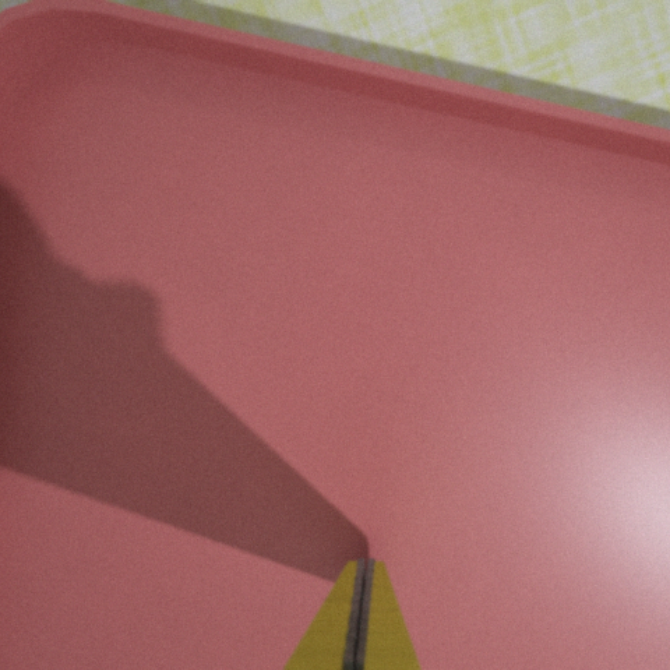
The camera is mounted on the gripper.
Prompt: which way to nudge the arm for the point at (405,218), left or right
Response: Right, no doubt.

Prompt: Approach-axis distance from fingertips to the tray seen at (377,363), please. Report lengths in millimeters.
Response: About 7 millimeters.

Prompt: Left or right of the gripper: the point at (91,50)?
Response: Left, I think.

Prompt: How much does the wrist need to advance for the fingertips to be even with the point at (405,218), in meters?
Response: Roughly 0.009 meters.

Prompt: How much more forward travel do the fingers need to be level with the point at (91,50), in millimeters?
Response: It's 10 millimeters.

